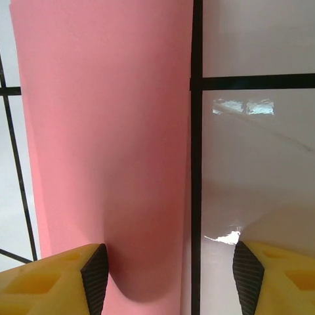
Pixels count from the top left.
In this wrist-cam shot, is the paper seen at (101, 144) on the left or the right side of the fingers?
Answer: left
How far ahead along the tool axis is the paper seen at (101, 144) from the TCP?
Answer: roughly 2.7 cm
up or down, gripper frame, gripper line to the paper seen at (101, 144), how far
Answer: 3.2 cm up
